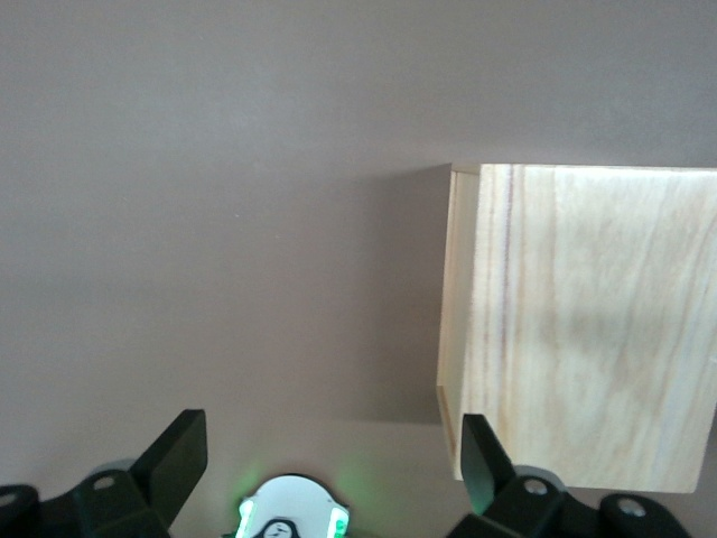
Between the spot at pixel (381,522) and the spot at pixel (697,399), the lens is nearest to the spot at pixel (697,399).
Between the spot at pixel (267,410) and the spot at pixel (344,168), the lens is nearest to the spot at pixel (344,168).
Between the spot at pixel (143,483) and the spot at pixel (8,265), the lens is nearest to the spot at pixel (143,483).
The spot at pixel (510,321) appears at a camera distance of 433 millimetres.
